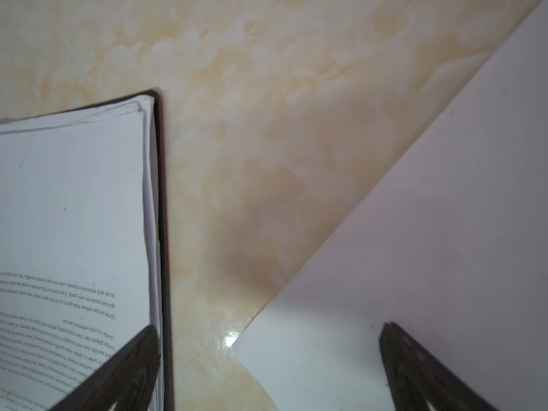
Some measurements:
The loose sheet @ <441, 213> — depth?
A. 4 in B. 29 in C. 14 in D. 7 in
A
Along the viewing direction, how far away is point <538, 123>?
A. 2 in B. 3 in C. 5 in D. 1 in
B
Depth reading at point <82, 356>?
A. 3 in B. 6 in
B
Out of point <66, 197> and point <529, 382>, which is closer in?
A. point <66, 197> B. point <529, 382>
B
